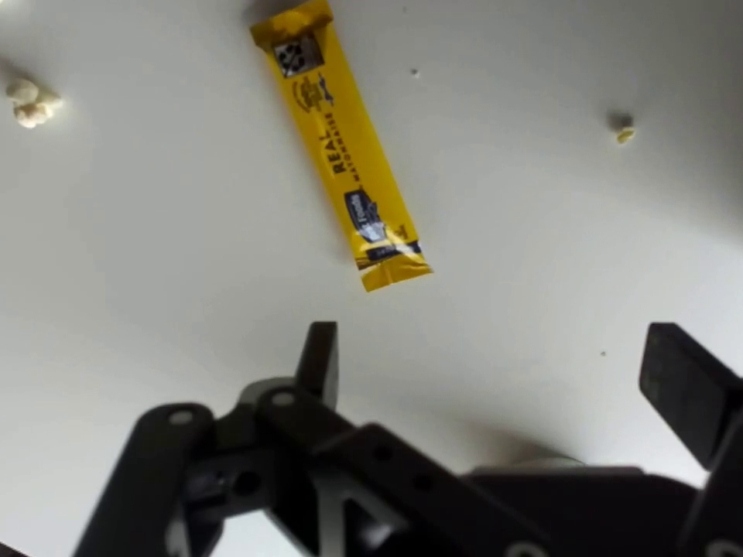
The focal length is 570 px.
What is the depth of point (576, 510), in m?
0.087
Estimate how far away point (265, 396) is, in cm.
11.5
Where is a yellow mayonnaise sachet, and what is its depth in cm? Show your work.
Position in the image: (344, 151)
Edge pixels: (310, 159), (375, 134)
Size in the image = √((375 - 310)² + (159 - 134)²) = 70 px
Physical size ≈ 2.5 cm
Depth = focal length × physical size / size in the image = 570 × 2.5 / 70 = 20.4 cm
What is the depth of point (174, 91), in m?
0.205
